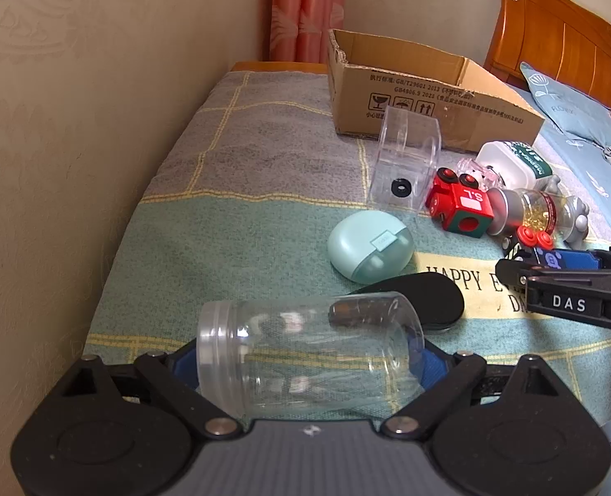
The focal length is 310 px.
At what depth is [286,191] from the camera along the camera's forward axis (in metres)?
0.239

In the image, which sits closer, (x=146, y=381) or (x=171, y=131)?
(x=146, y=381)

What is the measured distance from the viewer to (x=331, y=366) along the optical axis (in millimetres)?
125

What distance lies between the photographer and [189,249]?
19.8 cm

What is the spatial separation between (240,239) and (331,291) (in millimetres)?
71

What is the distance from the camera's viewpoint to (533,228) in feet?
0.650

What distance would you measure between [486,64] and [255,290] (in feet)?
4.857

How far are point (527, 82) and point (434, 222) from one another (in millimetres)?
1295

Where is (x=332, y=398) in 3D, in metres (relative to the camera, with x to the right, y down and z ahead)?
(0.011, 0.064, 0.119)

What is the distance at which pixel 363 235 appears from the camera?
187 mm

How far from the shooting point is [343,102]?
26.9 centimetres

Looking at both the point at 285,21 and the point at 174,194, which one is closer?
the point at 174,194

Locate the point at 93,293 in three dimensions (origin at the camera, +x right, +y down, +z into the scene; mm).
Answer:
(-154, 31, 183)

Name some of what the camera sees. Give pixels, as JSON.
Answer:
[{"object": "clear plastic jar", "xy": [306, 354]}]

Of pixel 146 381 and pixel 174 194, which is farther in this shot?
pixel 174 194

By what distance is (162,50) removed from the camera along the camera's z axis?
0.767 feet

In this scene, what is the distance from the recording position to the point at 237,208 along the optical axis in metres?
0.225

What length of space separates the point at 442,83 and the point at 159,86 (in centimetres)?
27.4
